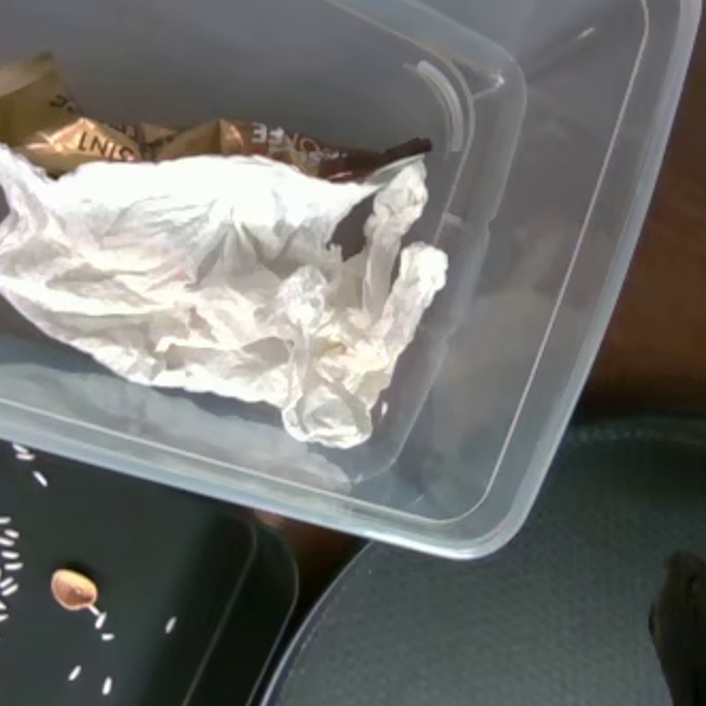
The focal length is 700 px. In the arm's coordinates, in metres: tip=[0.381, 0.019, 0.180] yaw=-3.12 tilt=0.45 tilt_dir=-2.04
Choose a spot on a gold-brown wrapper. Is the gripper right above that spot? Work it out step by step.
Gold-brown wrapper: pixel (26, 105)
Spot straight below the gripper: (221, 409)
Offset right in the picture ≈ -0.064 m
Offset up in the picture ≈ 0.103 m
Picture right, in the arm's axes = (cos(yaw), sin(yaw)) = (cos(-3.12), sin(-3.12)) = (-1.000, -0.022)
Picture up, in the arm's axes = (-sin(yaw), cos(yaw)) = (0.022, -1.000)
Move = offset right · picture right + offset up · picture up = -0.064 · (-1.000, -0.022) + 0.103 · (0.022, -1.000) = (0.066, -0.102) m
New position = tip + move = (0.381, 0.019) + (0.066, -0.102) = (0.447, -0.083) m
Distance to move = √(0.066² + (-0.102)²) = 0.121 m
Lined up (within 0.02 m)? 0.121 ≥ 0.02, so no
